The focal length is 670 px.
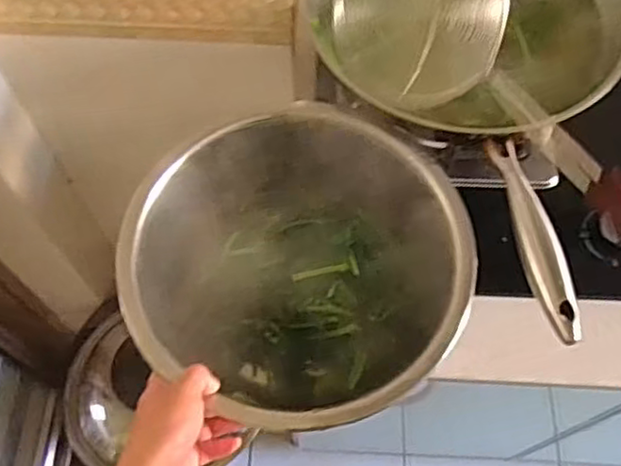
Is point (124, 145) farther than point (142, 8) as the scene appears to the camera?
Yes

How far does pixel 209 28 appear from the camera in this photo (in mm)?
681

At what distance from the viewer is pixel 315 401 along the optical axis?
63.2cm

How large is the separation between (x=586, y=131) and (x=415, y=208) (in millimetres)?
470

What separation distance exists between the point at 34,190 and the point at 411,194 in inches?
20.47

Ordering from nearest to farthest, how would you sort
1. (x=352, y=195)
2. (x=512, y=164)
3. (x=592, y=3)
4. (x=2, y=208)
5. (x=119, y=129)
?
1. (x=512, y=164)
2. (x=352, y=195)
3. (x=592, y=3)
4. (x=2, y=208)
5. (x=119, y=129)

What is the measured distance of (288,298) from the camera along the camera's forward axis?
60.1cm

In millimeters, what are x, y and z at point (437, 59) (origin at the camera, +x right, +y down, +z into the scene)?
(99, -135, 519)

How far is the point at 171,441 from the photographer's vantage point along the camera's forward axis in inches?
17.62

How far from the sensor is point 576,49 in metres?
0.65

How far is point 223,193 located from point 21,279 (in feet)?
1.98

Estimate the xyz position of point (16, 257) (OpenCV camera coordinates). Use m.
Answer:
(-0.474, 0.040, 1.069)

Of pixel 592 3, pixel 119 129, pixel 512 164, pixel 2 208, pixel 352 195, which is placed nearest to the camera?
pixel 512 164

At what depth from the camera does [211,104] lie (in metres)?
1.17

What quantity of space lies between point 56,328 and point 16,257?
15.7 cm

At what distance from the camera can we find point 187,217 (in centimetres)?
61.7

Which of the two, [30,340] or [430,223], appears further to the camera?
[30,340]

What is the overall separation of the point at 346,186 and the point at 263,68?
0.58 m

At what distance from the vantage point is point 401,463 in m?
1.37

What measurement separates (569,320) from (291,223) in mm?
265

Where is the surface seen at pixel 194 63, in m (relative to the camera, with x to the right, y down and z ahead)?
(-0.199, -0.291, 1.141)

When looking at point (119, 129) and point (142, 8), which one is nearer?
point (142, 8)

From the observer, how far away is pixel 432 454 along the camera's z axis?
4.546ft
